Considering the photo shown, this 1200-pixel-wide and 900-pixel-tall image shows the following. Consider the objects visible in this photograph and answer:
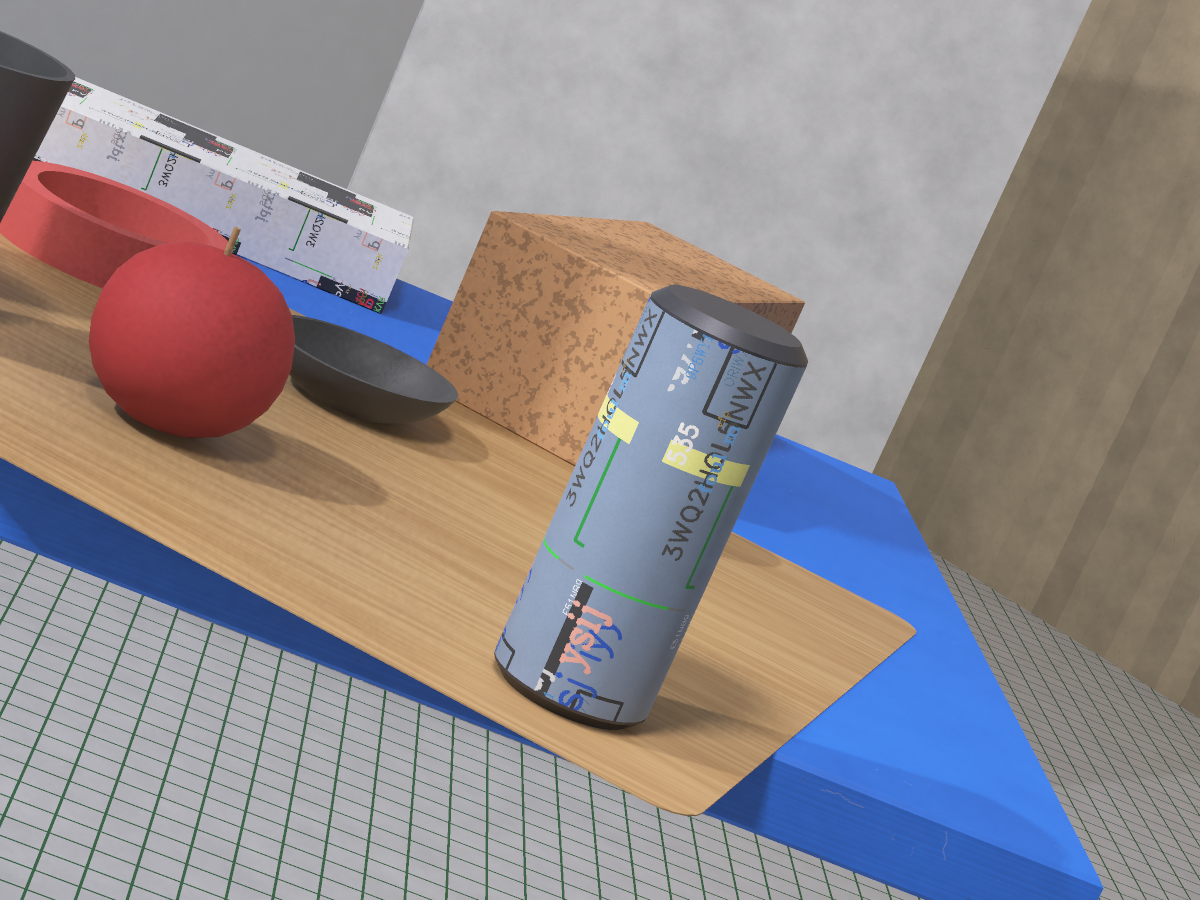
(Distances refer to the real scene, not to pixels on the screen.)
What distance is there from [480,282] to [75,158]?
0.218m

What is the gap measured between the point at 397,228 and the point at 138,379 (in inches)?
15.64

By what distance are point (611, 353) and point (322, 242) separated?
0.627ft

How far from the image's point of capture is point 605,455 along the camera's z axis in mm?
872

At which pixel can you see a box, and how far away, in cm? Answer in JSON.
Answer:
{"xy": [236, 192], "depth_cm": 130.9}

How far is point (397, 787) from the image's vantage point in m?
2.875

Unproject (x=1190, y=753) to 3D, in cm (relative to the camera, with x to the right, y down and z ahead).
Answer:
(90.9, 46.7, 437.5)

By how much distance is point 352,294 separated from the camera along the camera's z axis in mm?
1323

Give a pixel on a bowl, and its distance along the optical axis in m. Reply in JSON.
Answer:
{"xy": [368, 367], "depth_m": 1.171}

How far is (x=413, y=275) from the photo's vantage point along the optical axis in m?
3.013

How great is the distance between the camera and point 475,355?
1.217m

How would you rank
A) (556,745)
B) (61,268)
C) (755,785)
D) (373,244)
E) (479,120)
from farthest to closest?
(479,120)
(373,244)
(61,268)
(755,785)
(556,745)

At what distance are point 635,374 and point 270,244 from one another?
48.2 centimetres

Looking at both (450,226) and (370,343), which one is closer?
(370,343)

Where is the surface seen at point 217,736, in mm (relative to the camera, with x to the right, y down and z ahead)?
(-377, 283, 2804)

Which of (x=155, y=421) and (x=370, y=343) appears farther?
(x=370, y=343)

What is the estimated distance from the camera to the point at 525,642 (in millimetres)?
886

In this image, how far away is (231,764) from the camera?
2752 mm

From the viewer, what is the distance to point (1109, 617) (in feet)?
15.561
